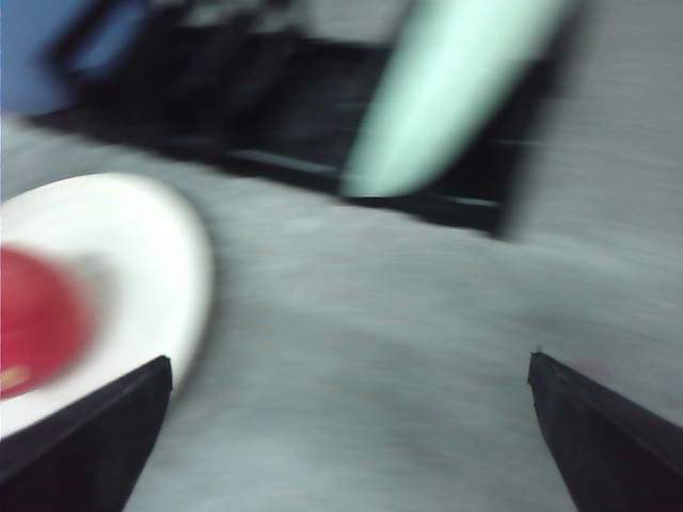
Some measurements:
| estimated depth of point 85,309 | 289 millimetres |
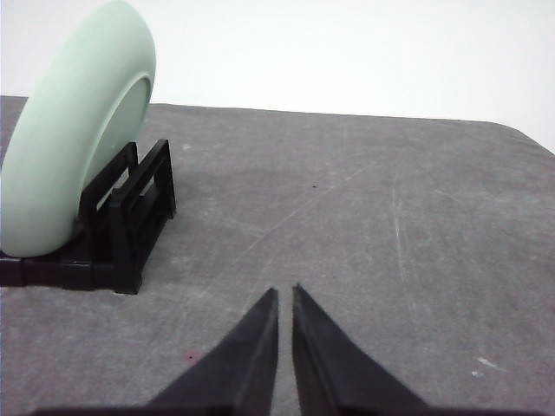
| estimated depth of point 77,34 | 220 millimetres |
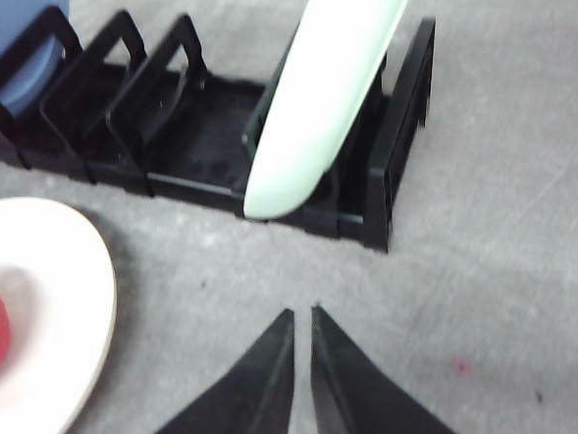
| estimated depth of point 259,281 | 280 millimetres |
